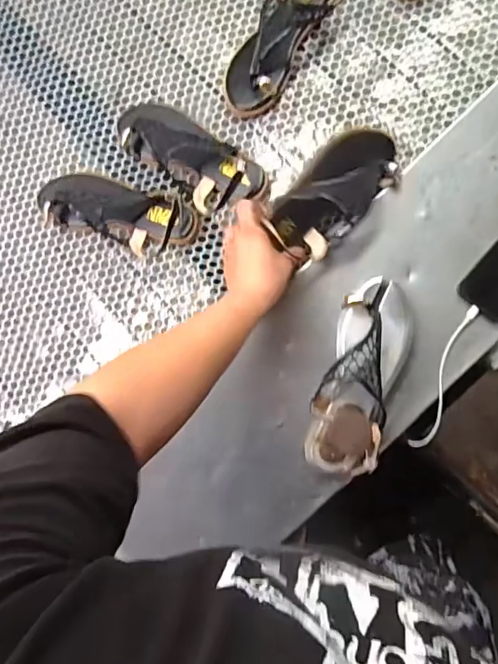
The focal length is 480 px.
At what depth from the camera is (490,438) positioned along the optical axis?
24.90 inches

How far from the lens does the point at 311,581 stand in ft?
1.05

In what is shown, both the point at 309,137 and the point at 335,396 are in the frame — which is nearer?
the point at 335,396

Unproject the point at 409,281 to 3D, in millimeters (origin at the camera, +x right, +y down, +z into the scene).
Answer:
(210, -67, 623)

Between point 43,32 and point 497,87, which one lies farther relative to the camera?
point 43,32

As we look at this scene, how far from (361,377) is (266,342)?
0.14 meters

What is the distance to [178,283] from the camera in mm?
687

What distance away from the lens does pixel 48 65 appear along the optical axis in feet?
2.40

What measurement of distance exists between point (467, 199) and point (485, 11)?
277 mm

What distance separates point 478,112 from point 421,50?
127 millimetres

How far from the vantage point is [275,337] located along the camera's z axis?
0.63 m

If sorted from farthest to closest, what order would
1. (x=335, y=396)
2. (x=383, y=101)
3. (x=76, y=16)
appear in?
(x=76, y=16), (x=383, y=101), (x=335, y=396)

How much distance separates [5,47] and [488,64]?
28.46 inches

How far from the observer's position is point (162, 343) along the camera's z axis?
1.518 feet

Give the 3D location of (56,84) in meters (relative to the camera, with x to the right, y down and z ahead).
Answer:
(-0.295, -0.379, 0.729)

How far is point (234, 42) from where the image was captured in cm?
70.3

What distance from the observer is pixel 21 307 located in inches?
28.33

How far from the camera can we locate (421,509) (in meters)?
1.34

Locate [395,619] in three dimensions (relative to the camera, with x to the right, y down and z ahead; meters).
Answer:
(0.091, 0.179, 0.296)

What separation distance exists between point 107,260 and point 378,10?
1.734 feet

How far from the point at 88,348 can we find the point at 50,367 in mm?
63

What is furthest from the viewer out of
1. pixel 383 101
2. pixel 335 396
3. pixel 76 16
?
pixel 76 16
